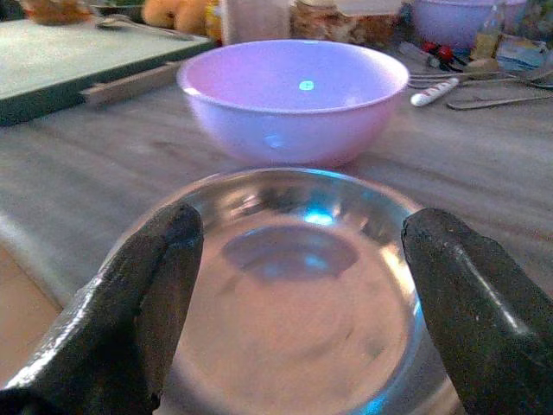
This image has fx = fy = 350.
distance camera the spot at (346, 145)
211 millimeters
Say whether the spot at (464, 329) sits closer to the lens than the spot at (537, 203) does. (Y/N)
Y
Along the viewing direction, how far away is the spot at (494, 274)?
65 millimeters
What's the distance to the spot at (412, 136) from the camera position?
293 millimeters
Would the spot at (462, 232) be farther from the viewpoint than the spot at (32, 74)? (Y/N)
N
Find the distance between the spot at (32, 74) and the spot at (494, 274).
457 millimeters
The spot at (462, 232) is how far from the spot at (464, 329)?
21 millimeters
